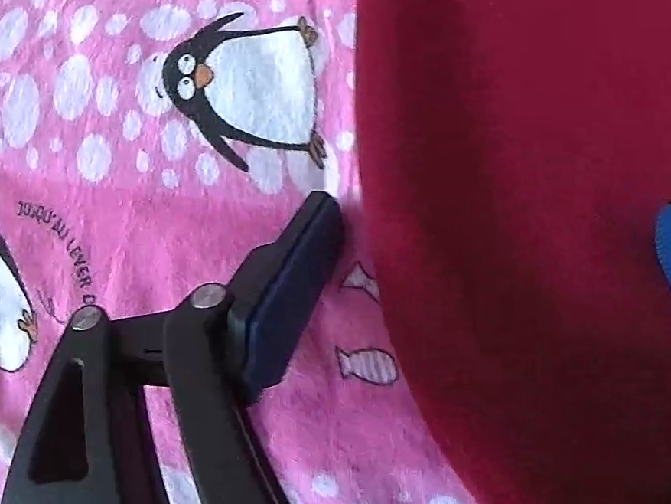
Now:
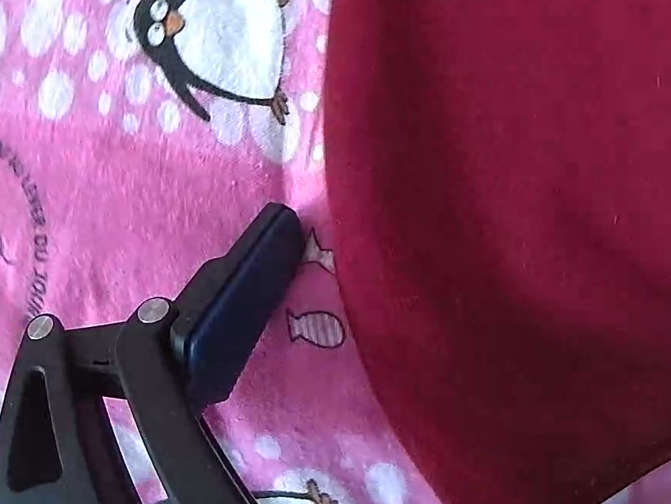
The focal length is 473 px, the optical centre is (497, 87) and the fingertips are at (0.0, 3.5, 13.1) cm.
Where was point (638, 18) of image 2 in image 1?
out of view
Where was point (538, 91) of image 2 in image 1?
[572, 98]
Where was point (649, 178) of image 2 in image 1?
out of view
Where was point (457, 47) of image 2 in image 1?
[487, 63]
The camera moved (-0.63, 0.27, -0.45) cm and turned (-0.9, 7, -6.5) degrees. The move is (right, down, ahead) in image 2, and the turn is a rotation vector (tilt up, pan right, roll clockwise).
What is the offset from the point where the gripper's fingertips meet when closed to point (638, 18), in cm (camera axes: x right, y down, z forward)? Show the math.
In image 1: out of view, so can't triangulate
Depth ≈ 16.8 cm
Right of the camera ≈ 5.2 cm
Down from the camera ≈ -2.5 cm
Offset = (right, down, depth) - fingertips = (5.2, -2.5, 16.8) - (0.0, 3.5, 13.1) = (5.2, -6.0, 3.7) cm
Would the fingertips close on that exact spot? no
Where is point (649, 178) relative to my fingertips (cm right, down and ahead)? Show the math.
In image 1: out of view, so can't triangulate
Depth ≈ 13.8 cm
Right of the camera ≈ 4.7 cm
Down from the camera ≈ 2.8 cm
Offset = (right, down, depth) - fingertips = (4.7, 2.8, 13.8) - (0.0, 3.5, 13.1) = (4.7, -0.7, 0.7) cm
Would the fingertips close on that exact spot? maybe
